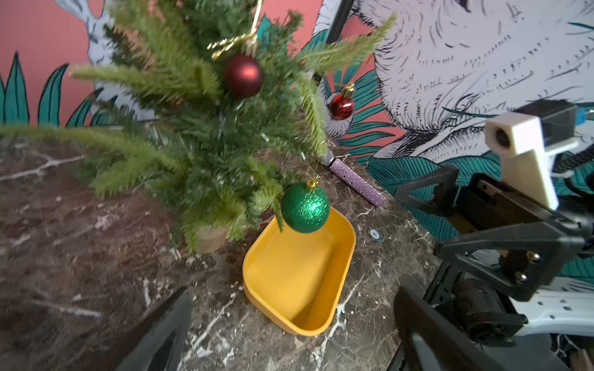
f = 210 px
[request] What is the depth separation between the spot at pixel column 107, row 240 and the spot at pixel column 316, row 13, the farther of the two?
A. 34cm
B. 57cm
[reply] A
[request] 10cm — is the spot at pixel column 159, row 191 closer than that to the camera?
A. No
B. Yes
[reply] A
[request] Quick one: the spot at pixel column 245, row 148 nearer the lens than the spot at pixel column 419, row 22?
A. No
B. Yes
[reply] B
